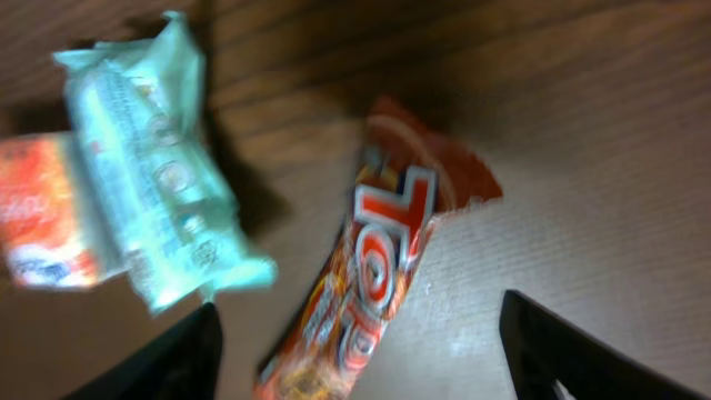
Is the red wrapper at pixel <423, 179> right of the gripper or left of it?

right

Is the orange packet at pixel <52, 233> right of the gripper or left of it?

left

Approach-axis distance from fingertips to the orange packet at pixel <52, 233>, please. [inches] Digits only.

2.8

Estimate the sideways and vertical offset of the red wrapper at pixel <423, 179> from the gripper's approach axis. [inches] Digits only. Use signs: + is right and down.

0.8, -1.3

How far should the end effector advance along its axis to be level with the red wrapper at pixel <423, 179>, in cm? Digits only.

2.6

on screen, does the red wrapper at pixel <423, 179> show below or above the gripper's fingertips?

above

